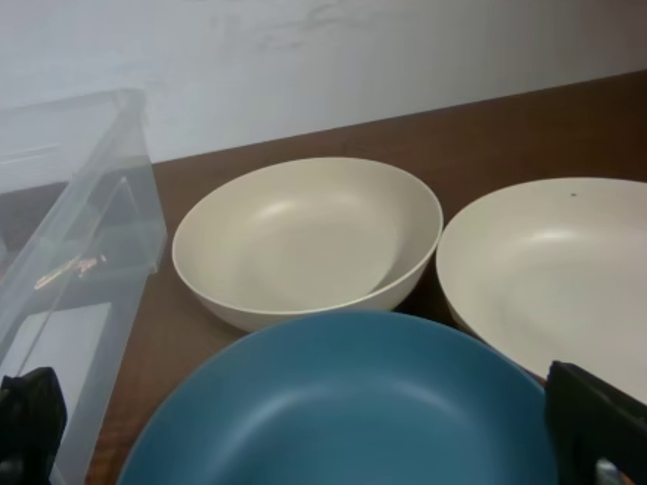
> Could you work out the full three-part move from my fingertips to the blue bowl at pixel (352,397)? Round it. Reply in plain English.
1in to the right, 5in down and 5in forward, relative to the hand.
> fingertips to the white bowl at pixel (307,241), forward component along the gripper's pointing direction only? Round it. Tell me briefly.
12in more.
> For alignment with the white bowl at pixel (307,241), is a rightward move of the end effector required?
yes
